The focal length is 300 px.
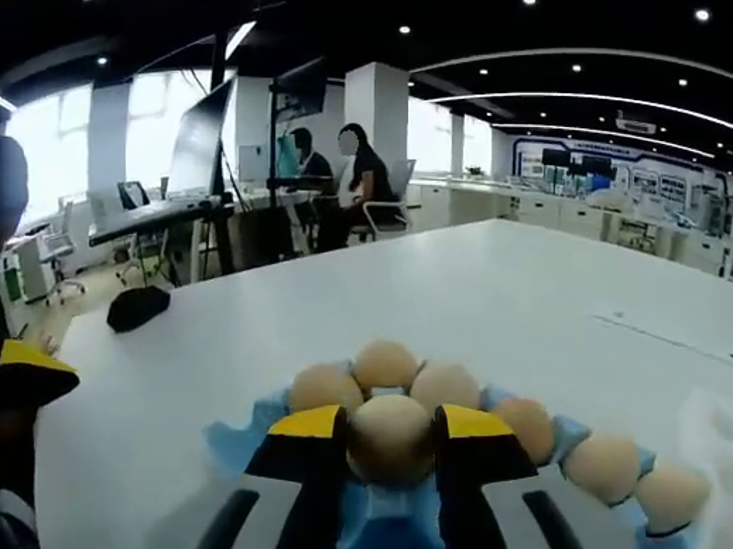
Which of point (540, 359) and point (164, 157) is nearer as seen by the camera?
point (540, 359)

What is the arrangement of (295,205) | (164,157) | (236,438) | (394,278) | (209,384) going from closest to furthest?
(236,438), (209,384), (394,278), (295,205), (164,157)

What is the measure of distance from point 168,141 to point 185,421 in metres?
4.670

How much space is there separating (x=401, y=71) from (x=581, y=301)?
4.955 meters

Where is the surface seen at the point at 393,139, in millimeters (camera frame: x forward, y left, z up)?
(4357, -396, 2140)

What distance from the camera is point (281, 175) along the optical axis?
5.197ft

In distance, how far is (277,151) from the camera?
155.3 cm

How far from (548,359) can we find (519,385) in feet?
0.182

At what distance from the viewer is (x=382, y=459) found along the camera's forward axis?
0.106m

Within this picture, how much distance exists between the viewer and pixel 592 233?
1.925m

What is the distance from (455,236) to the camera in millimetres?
710

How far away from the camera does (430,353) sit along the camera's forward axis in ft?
0.871

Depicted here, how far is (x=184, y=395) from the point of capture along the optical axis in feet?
0.645

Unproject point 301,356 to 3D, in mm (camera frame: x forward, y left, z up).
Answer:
(264, 60, -75)

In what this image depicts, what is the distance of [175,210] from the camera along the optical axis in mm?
442

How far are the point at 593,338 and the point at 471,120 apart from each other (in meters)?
6.381

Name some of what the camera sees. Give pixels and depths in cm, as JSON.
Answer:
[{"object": "blue egg tray", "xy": [236, 445], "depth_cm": 13.6}]

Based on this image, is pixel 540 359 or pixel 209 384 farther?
pixel 540 359
